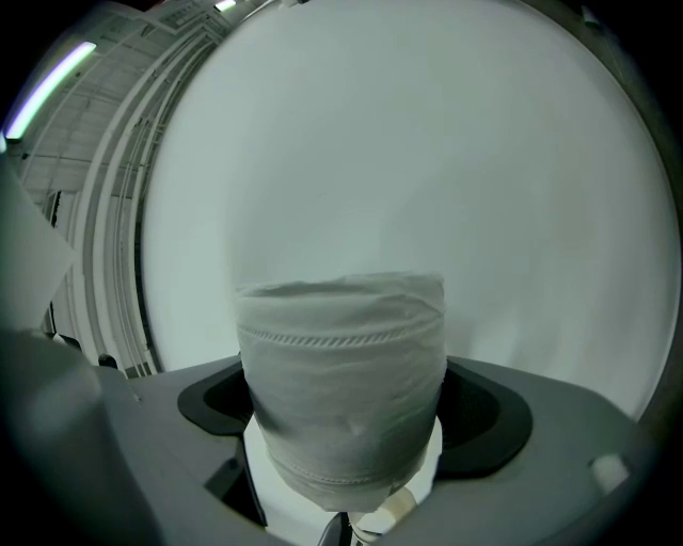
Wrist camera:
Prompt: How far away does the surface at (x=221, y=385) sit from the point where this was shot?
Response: About 5.6 centimetres.

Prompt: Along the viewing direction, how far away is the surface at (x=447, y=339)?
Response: About 13.6 centimetres.

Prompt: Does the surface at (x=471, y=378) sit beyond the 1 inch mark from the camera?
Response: Yes.

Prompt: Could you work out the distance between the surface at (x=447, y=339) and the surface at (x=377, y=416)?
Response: About 11.5 centimetres.

